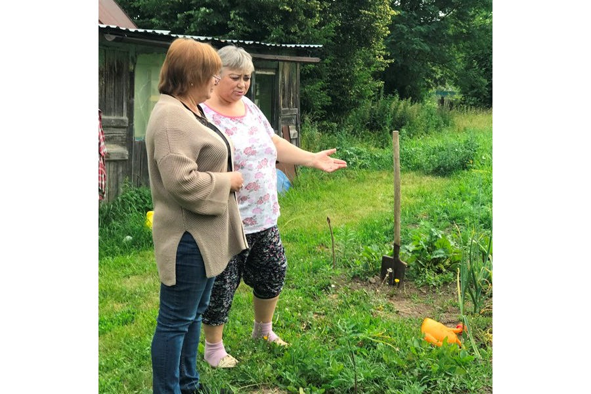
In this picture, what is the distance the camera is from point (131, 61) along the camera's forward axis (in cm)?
687

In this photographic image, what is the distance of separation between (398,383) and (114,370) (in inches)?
57.6

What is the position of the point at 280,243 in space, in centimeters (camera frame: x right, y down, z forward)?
(-8, 24, 295)

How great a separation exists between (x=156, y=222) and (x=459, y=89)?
17.3 m

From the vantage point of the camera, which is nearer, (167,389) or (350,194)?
(167,389)

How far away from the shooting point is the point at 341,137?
10.5m

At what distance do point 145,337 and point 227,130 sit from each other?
1.48m

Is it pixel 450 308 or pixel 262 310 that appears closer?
pixel 262 310

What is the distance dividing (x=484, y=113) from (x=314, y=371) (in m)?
14.1

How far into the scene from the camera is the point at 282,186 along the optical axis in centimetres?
774

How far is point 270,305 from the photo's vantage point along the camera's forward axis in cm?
305

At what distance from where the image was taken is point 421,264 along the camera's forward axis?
172 inches

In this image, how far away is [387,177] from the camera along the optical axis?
875 cm

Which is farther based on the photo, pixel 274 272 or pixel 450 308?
pixel 450 308

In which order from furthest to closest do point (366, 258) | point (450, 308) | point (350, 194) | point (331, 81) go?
point (331, 81) > point (350, 194) > point (366, 258) > point (450, 308)

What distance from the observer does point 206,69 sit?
2121 millimetres

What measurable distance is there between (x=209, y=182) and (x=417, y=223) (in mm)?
4113

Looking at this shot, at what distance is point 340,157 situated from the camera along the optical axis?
32.7 feet

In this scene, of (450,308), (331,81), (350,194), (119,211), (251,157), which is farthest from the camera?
(331,81)

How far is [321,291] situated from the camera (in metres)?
4.11

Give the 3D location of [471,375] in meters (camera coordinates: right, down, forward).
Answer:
(0.85, 0.86, 2.73)

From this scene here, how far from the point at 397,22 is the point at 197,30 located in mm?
5355

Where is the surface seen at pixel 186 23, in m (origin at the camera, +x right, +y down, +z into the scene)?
(-2.53, -4.02, 13.07)
